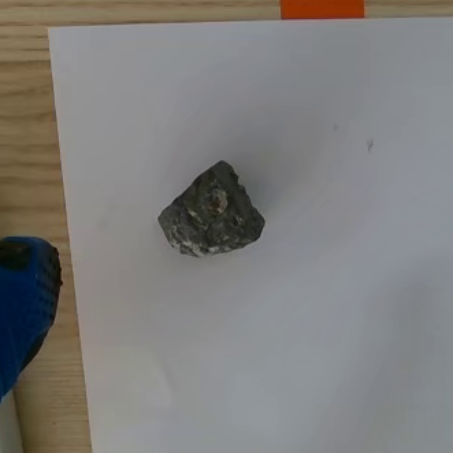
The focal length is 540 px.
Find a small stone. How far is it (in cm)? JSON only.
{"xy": [214, 219], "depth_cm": 12.8}
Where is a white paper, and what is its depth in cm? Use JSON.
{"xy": [311, 404], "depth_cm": 16.4}
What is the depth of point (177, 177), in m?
0.144
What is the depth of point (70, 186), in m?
0.145
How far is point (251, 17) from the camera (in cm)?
13.1
